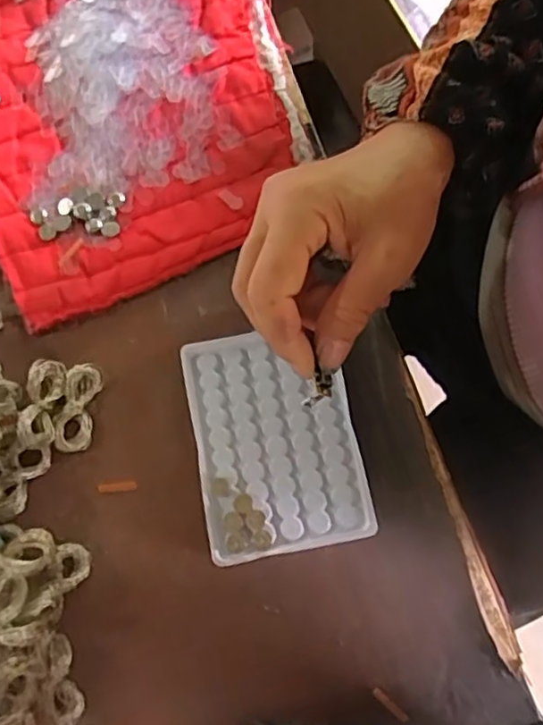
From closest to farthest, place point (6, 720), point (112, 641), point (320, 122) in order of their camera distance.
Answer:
point (6, 720), point (112, 641), point (320, 122)

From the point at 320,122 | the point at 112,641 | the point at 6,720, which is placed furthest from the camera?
the point at 320,122

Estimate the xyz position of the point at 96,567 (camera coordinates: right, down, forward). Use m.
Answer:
(-0.100, 0.116, 0.380)

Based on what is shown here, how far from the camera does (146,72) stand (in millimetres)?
438

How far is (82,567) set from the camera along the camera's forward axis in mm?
378

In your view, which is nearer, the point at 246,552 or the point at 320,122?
the point at 246,552

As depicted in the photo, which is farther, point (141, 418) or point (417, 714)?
point (141, 418)

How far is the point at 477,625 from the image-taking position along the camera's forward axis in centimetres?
36.2

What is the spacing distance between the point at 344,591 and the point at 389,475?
0.227ft

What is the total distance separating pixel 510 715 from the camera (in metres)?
0.347

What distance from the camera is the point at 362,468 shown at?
38.0 centimetres

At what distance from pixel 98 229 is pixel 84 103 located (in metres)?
0.090

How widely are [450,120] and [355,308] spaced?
0.102 m

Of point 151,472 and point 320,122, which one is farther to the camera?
point 320,122

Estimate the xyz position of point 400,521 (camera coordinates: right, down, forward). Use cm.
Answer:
(7.3, 8.9, 36.8)

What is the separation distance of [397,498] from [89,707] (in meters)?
0.201

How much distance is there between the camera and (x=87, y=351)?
1.339 ft

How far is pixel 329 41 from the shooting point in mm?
974

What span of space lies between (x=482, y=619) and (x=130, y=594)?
0.647ft

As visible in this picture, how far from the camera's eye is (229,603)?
0.370 metres

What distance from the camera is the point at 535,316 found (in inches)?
16.98

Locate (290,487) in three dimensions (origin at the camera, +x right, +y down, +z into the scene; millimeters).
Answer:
(11, 72, 379)

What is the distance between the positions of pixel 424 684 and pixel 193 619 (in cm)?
13.1
